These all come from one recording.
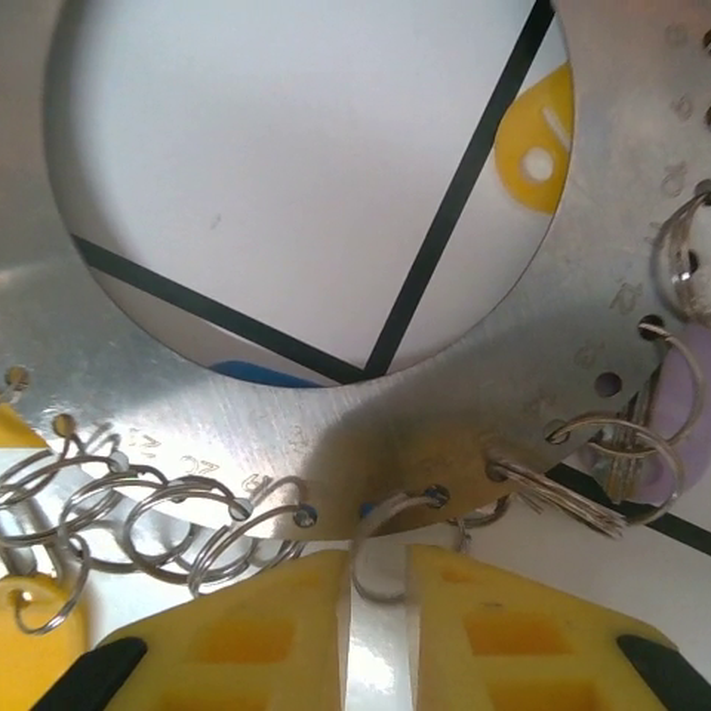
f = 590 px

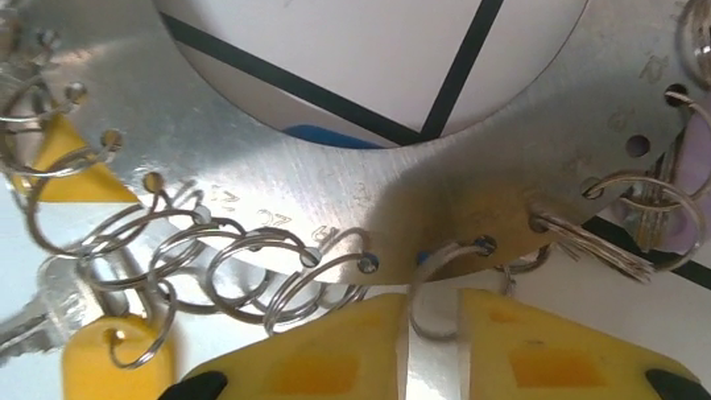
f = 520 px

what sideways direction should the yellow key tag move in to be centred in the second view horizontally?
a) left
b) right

b

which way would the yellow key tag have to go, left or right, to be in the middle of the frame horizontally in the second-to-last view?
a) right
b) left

a

